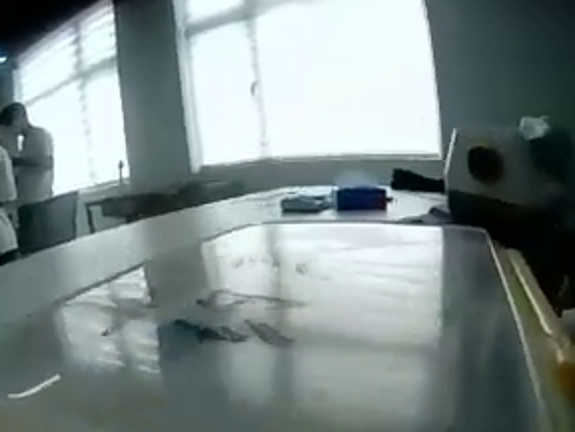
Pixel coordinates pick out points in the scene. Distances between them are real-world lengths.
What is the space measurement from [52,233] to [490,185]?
2.81 metres

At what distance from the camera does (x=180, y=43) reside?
310.4 centimetres

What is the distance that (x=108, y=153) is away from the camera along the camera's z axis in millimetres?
3646

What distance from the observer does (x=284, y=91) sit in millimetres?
2815

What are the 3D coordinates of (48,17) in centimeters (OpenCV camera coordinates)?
(-249.3, -245.5, 385.3)

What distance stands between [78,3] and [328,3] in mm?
2659

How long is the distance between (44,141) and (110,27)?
1.32m

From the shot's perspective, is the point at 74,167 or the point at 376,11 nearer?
the point at 376,11

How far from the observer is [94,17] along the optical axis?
138.81 inches

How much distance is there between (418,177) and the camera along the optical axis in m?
1.76

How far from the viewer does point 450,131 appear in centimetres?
231.8

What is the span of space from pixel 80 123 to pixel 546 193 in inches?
167.58

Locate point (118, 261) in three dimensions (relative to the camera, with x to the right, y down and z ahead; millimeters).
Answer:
(-293, 67, 698)

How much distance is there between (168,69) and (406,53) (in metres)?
1.78

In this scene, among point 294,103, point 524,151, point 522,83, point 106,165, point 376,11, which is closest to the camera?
point 524,151

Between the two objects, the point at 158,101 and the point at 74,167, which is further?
the point at 74,167

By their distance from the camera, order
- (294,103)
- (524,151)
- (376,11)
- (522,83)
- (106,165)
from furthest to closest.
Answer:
(106,165) → (294,103) → (376,11) → (522,83) → (524,151)

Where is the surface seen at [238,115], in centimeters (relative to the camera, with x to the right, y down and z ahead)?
(-33.7, -74.5, 301.3)

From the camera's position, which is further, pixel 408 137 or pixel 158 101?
pixel 158 101

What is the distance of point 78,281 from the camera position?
1.921ft

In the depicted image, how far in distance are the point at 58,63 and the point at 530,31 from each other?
4.15 m

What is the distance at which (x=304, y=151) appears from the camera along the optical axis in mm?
2815

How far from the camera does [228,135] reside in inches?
121.23
